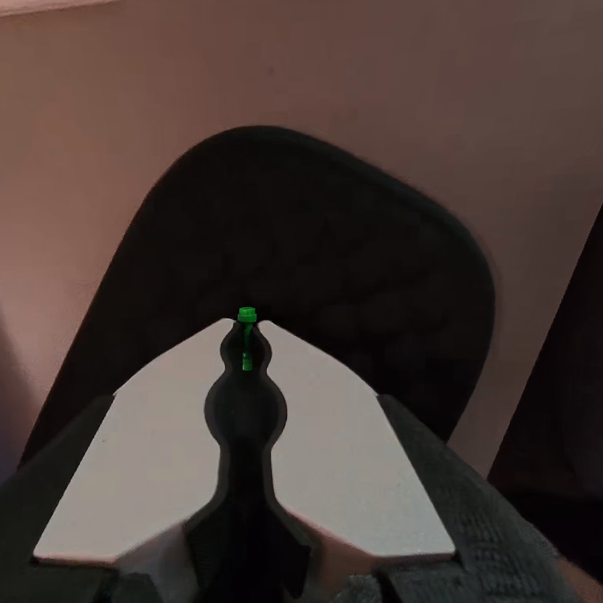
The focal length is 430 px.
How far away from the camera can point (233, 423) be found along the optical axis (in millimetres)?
134

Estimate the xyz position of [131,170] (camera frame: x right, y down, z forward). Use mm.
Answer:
(-61, -45, 150)

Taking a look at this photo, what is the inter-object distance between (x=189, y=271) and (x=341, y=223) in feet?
0.169

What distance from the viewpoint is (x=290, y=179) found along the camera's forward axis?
145mm

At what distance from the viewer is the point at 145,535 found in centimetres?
5.9

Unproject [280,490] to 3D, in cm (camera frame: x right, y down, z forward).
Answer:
(-0.4, 3.3, 6.9)

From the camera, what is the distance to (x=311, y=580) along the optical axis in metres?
0.066

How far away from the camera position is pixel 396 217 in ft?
0.483

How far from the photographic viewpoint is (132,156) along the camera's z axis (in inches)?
5.92

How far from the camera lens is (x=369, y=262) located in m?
0.145

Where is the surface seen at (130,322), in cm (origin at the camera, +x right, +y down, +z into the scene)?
(-5.8, 0.8, 13.6)

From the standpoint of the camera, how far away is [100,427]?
7.9 centimetres

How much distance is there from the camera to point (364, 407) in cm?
9.1
